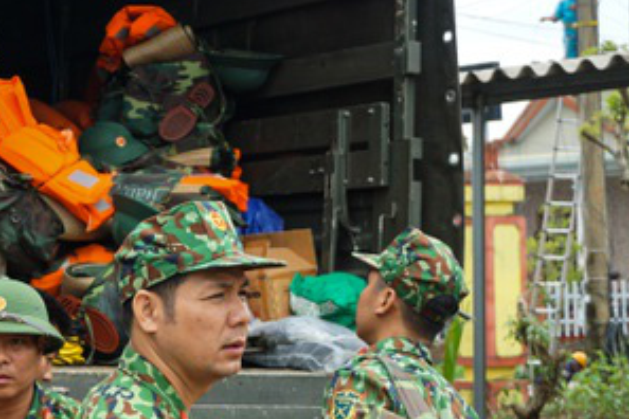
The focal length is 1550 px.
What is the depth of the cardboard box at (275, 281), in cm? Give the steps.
Edge pixels: (280, 231), (280, 318)
True size ≈ 30.3 cm
Apparent size = 318 - 231 = 87 px
Distance = focal length * true size / apparent size = 1550 * 30.3 / 87 = 539.8 cm
